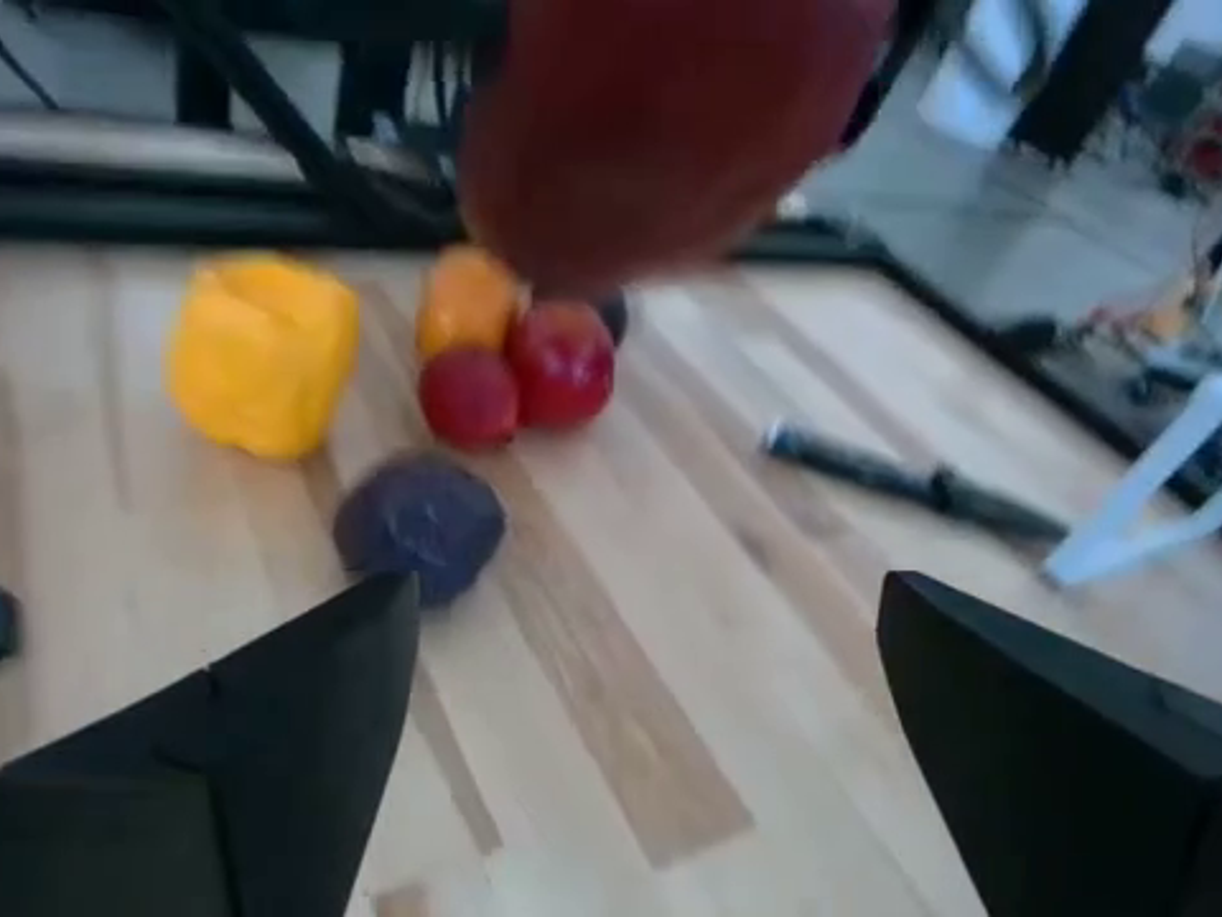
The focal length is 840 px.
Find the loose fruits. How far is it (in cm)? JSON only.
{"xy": [663, 128], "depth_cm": 11.3}
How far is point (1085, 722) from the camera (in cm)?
7.0
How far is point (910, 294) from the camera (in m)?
0.767
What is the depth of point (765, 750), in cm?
31.7
